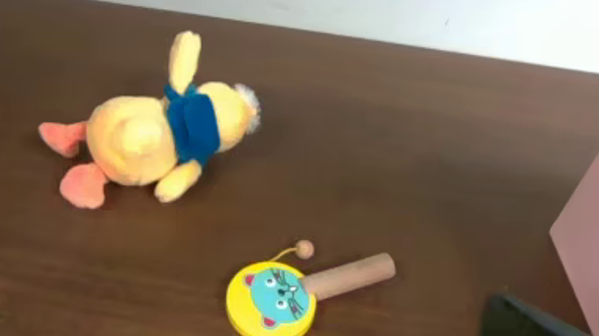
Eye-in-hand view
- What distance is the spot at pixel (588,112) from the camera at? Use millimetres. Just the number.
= 545
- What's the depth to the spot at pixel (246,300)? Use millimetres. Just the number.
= 283
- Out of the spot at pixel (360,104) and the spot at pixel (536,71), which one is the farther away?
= spot at pixel (536,71)
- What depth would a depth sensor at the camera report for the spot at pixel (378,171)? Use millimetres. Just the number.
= 411
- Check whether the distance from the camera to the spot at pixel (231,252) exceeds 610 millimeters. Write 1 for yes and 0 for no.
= 0
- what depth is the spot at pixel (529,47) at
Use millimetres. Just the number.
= 610
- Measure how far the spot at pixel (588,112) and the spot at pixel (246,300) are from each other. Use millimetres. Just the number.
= 432
